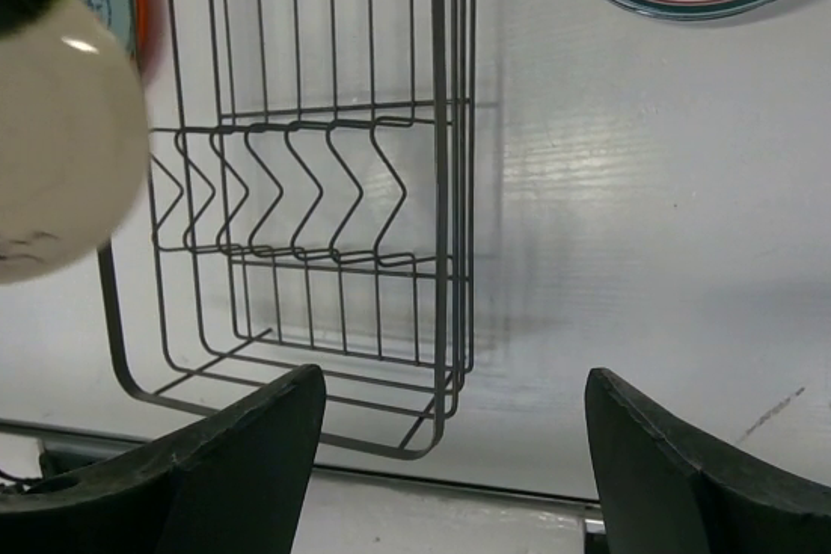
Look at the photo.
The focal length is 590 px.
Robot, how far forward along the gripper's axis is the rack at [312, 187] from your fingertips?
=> Approximately 26 centimetres
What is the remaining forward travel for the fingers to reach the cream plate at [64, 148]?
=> Approximately 17 centimetres
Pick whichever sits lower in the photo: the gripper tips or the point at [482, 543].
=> The point at [482, 543]
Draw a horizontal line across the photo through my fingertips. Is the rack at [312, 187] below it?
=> No
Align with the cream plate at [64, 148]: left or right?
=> Left
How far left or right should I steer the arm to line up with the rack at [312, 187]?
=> 11 centimetres to the left
